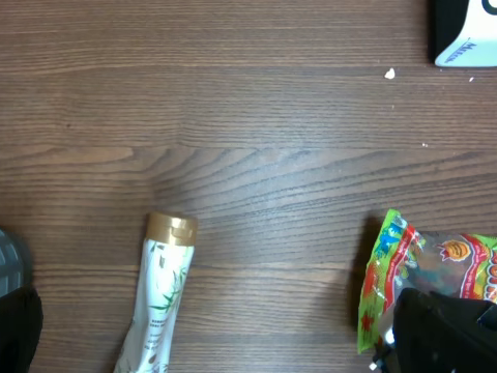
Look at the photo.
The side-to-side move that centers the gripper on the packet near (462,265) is 9 inches right.
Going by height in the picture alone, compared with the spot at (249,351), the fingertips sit higher.
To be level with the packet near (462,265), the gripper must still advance 7 inches.
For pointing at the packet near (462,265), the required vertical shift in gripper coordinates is down.
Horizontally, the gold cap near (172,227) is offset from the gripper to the left.
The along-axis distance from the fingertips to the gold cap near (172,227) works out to 7 inches.
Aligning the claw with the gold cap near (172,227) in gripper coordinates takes 1 inch left and 4 inches down.
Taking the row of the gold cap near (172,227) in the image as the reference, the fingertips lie below it.
